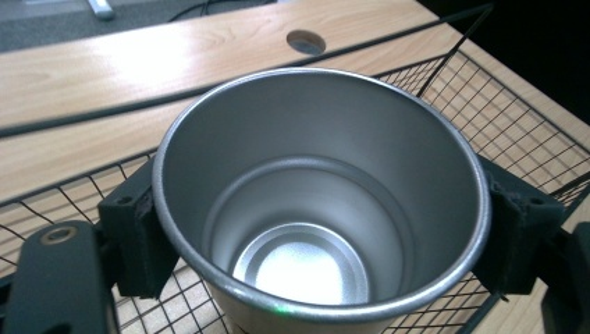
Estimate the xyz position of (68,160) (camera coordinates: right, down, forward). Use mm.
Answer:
(-168, -5, 223)

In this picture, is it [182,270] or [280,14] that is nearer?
[182,270]

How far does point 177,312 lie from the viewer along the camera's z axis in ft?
0.589

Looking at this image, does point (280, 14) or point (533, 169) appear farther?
point (280, 14)

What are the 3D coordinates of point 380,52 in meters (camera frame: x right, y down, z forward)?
(0.109, -0.146, 0.383)

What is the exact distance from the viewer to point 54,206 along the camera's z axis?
20.2cm

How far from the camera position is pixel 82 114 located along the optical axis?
9.9 centimetres

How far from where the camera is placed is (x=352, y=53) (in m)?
0.370

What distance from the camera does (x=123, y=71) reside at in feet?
0.925

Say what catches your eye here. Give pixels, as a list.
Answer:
- shiny steel cup [320, 209]

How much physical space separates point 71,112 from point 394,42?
37.4 cm

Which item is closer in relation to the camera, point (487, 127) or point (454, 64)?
point (487, 127)

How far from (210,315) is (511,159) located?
32.1cm

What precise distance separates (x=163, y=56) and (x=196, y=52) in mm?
34

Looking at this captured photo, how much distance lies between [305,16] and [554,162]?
342 mm

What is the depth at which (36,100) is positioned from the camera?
0.247 m

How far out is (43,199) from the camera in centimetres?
20.4

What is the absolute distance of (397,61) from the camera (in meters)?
0.375
